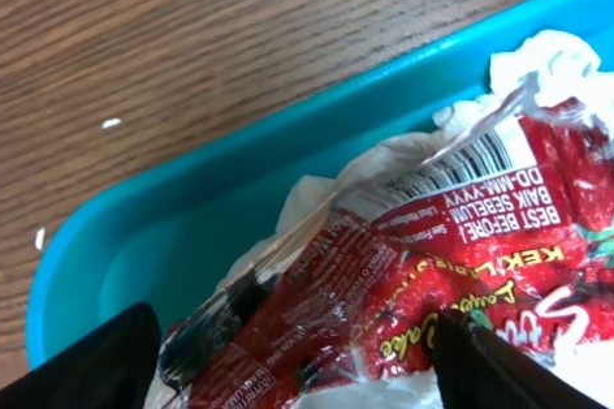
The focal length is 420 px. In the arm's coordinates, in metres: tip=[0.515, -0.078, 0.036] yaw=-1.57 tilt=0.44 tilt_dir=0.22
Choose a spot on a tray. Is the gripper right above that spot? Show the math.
Tray: at (147, 245)
Spot straight below the gripper: (293, 325)
Gap right in the picture ≈ -0.052 m
Gap up in the picture ≈ 0.009 m
Picture right, in the arm's axes = (cos(yaw), sin(yaw)) = (cos(-1.57), sin(-1.57)) = (0.001, -1.000)
Picture up, in the arm's axes = (-sin(yaw), cos(yaw)) = (1.000, 0.001)
Move = gap right * picture right + gap up * picture up = -0.052 * (0.001, -1.000) + 0.009 * (1.000, 0.001) = (0.009, 0.052) m
Goal = tip + move = (0.515, -0.078) + (0.009, 0.052) = (0.524, -0.026) m
Length of the move = sqrt(0.009^2 + 0.052^2) = 0.053 m
Lined up (within 0.02 m)? 0.053 >= 0.02, so no
